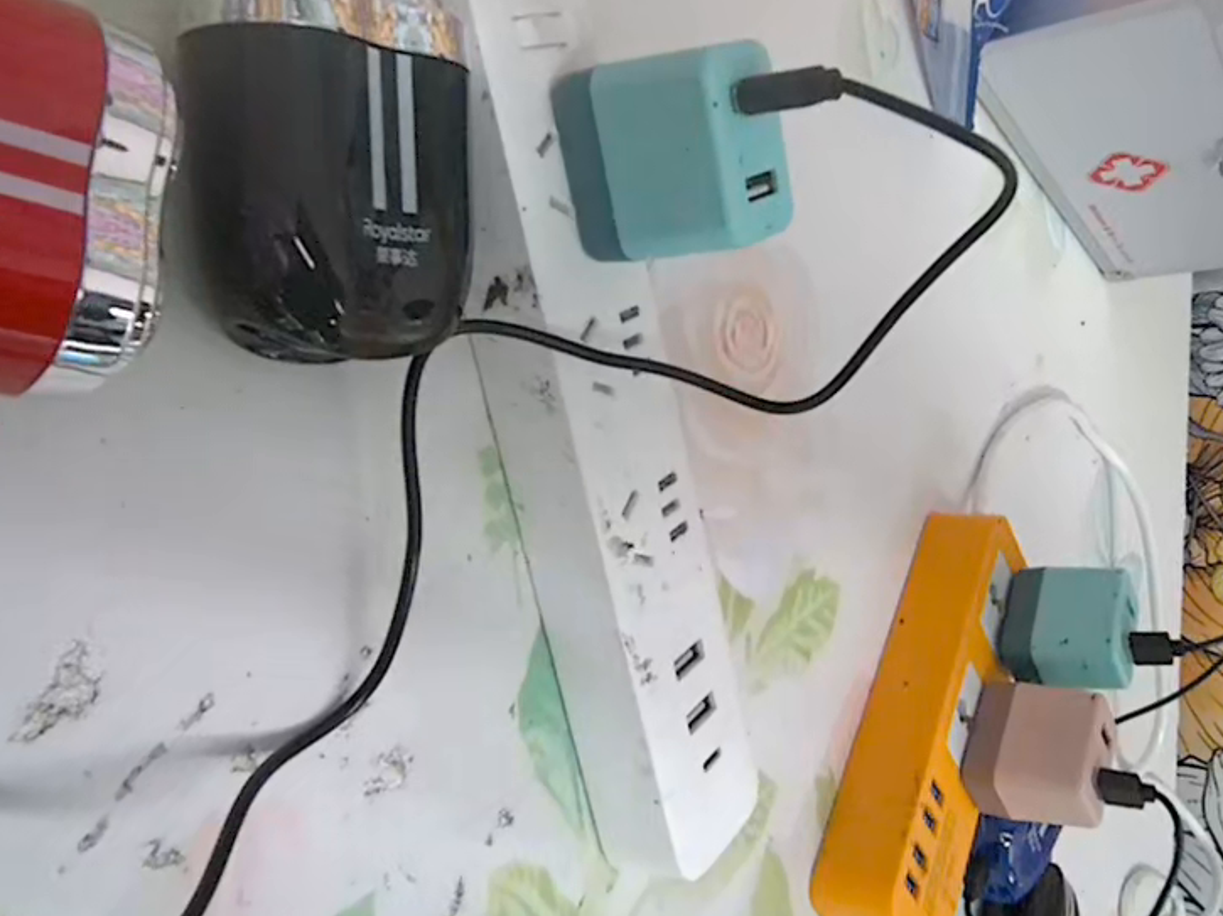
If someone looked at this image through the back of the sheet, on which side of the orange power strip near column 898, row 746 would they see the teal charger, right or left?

right

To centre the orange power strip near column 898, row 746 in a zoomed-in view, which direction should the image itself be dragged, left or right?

left

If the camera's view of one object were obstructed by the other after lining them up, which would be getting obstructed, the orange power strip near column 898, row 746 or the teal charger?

the orange power strip

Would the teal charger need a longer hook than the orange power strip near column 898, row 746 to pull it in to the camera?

no

